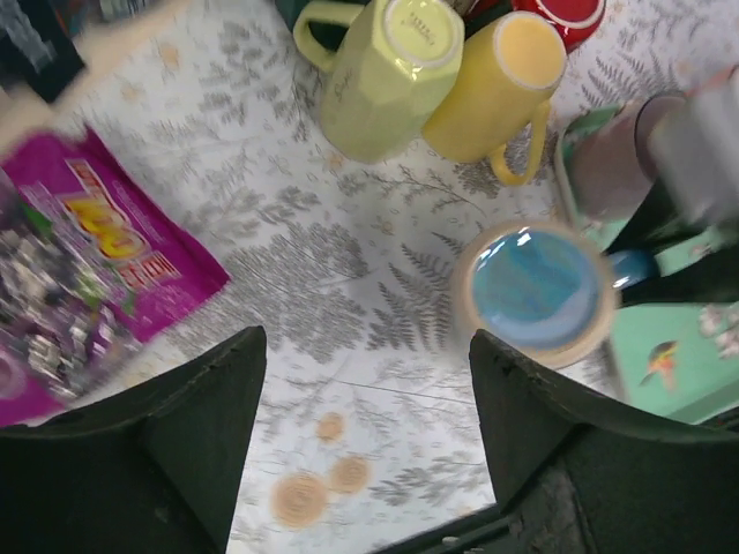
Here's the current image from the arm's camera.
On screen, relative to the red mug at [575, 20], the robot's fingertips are lower.
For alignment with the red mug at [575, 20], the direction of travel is right.
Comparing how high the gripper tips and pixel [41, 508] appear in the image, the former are higher.
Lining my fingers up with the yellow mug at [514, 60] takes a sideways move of 0.093 m to the right.
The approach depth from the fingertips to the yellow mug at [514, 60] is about 0.214 m.
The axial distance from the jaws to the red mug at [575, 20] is 0.278 m.
